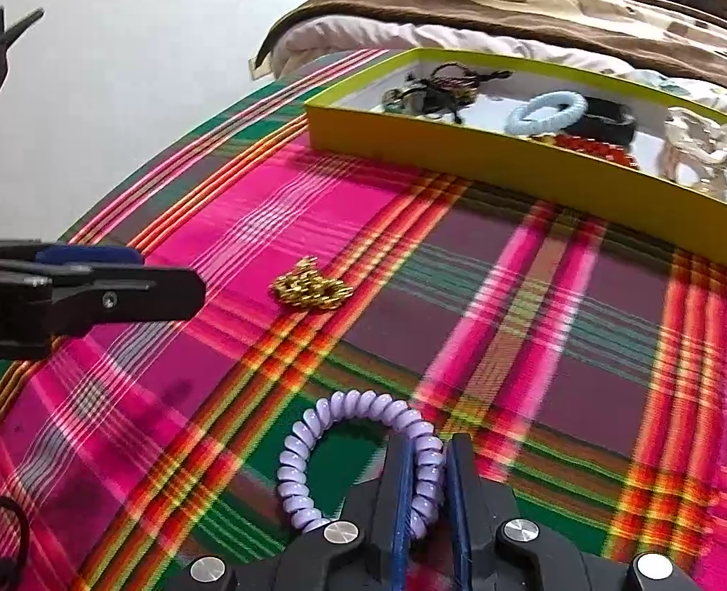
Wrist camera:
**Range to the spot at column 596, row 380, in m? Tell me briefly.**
Estimated at 0.132 meters.

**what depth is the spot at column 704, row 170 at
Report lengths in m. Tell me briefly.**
I'd estimate 0.169 meters.

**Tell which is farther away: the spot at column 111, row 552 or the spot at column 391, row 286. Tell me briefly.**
It's the spot at column 391, row 286.

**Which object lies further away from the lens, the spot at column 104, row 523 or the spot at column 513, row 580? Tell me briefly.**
The spot at column 104, row 523, by depth.

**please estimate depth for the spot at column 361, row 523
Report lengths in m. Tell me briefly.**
It's about 0.077 meters away.

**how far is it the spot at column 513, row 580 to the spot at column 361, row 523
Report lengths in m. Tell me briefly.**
I get 0.032 meters.

